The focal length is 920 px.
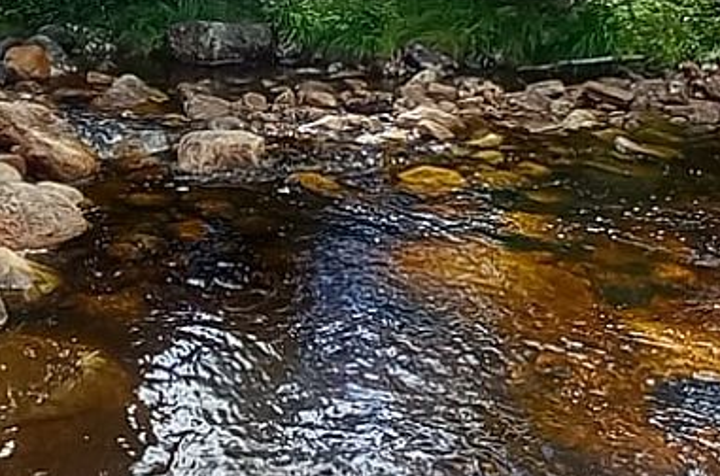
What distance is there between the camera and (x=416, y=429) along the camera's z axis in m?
3.98

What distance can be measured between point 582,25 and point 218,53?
4224mm

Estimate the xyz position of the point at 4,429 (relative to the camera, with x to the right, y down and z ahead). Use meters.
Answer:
(-1.45, 0.78, 3.74)

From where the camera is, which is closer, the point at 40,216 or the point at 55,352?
the point at 55,352

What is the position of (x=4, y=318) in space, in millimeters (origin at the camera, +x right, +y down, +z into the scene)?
(-1776, 402, 4526)

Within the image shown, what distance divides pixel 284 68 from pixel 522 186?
14.0ft

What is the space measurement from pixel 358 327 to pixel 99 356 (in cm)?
133

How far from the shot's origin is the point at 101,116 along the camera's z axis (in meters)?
8.23

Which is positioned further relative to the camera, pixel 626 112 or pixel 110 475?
pixel 626 112

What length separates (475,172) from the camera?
7287 mm

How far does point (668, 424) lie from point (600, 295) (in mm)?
1263

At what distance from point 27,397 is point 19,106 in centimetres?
381

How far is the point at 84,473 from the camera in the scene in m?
3.55

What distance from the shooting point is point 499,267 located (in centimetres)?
558

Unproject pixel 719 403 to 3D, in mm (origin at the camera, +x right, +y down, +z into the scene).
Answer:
(1575, 720, 4280)

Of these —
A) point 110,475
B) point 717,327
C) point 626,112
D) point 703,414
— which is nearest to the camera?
point 110,475

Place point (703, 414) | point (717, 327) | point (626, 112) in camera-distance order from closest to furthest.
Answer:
point (703, 414), point (717, 327), point (626, 112)

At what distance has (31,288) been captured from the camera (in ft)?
15.9

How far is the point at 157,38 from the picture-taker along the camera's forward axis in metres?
10.6

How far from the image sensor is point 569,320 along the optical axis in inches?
196

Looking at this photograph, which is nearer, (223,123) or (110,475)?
(110,475)

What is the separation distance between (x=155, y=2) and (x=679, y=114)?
6048 millimetres

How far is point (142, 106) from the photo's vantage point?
340 inches
